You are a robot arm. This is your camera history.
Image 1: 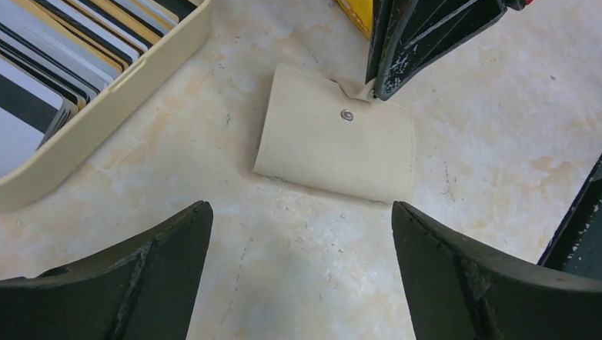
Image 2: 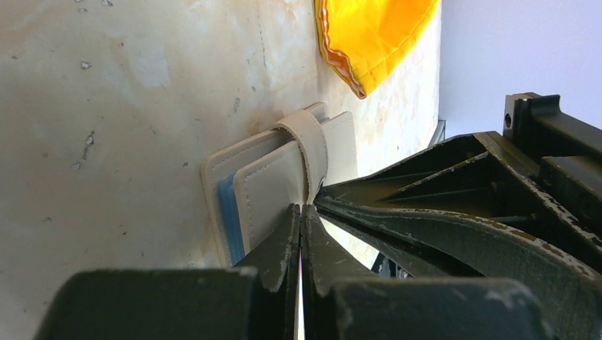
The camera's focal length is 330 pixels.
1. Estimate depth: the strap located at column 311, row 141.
6.1 inches
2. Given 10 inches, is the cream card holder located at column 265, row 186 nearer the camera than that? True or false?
true
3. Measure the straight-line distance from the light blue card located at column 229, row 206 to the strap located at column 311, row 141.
1.9 inches
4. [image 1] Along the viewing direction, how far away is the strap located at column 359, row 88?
8.9 inches
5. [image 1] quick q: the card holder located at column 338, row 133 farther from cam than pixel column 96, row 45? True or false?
true
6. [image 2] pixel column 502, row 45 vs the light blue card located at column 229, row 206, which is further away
pixel column 502, row 45
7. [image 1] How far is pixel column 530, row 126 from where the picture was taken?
12.0 inches
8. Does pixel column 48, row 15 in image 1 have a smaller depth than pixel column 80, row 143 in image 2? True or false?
false
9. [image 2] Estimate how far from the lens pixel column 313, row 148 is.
6.1 inches
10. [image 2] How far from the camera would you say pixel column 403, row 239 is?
5.2 inches
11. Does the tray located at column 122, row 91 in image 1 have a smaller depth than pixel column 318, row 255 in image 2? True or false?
false
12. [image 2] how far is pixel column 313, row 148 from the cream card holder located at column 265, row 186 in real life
1.4 inches
